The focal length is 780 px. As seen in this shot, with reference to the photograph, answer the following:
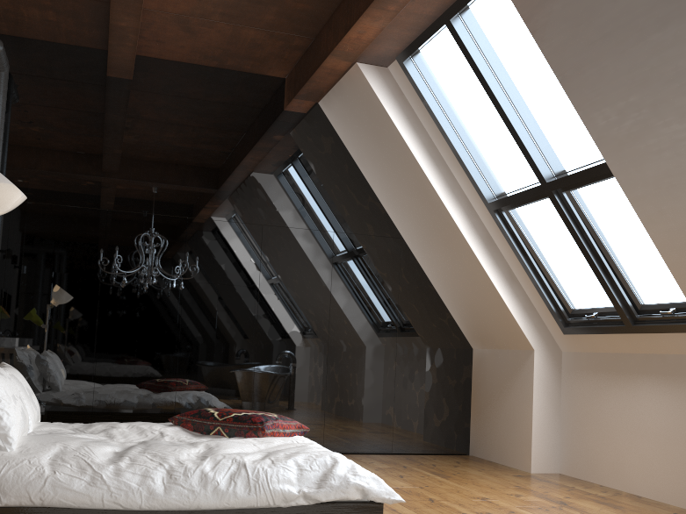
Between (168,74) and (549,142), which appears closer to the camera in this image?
(549,142)

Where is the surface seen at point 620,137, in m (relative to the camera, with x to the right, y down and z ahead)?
(1.49, -0.64, 4.20)

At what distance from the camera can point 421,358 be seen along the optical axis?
7.26 m

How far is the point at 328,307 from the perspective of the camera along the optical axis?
7.03 m

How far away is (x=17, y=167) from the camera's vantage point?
636cm

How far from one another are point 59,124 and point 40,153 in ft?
0.92

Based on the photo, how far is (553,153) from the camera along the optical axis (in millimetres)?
5201

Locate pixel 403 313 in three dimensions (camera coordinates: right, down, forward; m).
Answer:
(0.57, 0.53, 7.25)

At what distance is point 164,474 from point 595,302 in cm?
365

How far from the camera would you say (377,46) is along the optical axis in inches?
230

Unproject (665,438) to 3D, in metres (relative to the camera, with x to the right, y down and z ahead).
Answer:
(2.18, 1.23, 5.22)

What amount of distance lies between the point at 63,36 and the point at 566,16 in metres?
4.20

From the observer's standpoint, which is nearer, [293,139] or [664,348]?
[664,348]

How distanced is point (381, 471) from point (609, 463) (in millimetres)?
1706

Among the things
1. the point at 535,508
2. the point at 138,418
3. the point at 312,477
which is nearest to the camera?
the point at 312,477

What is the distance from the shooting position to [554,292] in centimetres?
617

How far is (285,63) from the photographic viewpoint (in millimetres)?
6777

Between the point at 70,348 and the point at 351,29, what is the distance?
3389 mm

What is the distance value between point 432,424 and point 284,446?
3355mm

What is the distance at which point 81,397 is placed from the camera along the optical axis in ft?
20.7

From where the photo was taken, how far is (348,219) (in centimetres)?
718

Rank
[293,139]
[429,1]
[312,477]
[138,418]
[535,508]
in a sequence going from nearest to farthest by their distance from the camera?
[312,477] < [535,508] < [429,1] < [138,418] < [293,139]

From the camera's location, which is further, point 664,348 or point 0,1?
point 0,1
